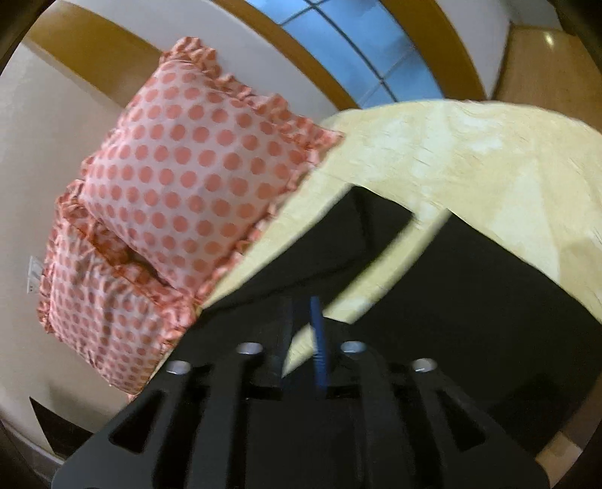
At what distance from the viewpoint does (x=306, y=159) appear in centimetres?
38.3

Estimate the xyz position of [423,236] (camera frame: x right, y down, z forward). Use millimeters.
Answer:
(98, -7, 169)

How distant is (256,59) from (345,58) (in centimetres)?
63.6

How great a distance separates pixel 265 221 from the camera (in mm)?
386

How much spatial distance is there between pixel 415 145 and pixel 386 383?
0.252 meters

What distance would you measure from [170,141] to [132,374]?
58.4cm

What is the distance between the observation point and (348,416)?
0.412ft

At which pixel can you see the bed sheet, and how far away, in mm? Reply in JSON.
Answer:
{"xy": [470, 151], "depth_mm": 166}

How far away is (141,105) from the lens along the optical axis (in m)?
0.297

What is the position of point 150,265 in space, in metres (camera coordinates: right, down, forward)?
(-0.371, 0.050, 0.486)

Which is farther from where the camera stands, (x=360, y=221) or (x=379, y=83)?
(x=379, y=83)

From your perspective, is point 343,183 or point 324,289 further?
point 343,183

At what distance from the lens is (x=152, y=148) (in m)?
0.313

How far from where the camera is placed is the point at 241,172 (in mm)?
355

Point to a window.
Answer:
(358, 49)

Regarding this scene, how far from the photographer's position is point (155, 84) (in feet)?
0.959

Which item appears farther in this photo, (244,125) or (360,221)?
(244,125)

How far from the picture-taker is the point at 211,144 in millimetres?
334

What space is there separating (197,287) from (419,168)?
0.418m
